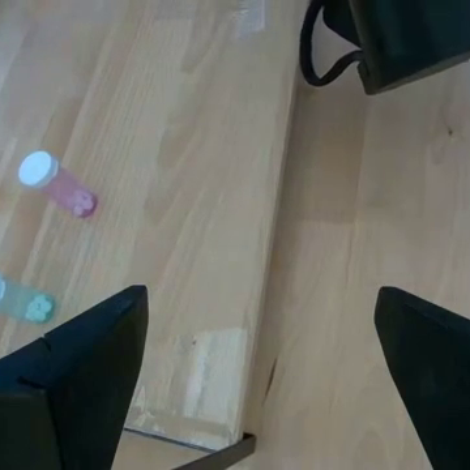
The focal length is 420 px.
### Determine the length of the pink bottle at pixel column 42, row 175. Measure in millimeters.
65 mm

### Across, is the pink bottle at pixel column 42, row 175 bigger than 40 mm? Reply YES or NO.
NO

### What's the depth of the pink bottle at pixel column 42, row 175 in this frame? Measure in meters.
0.290 m

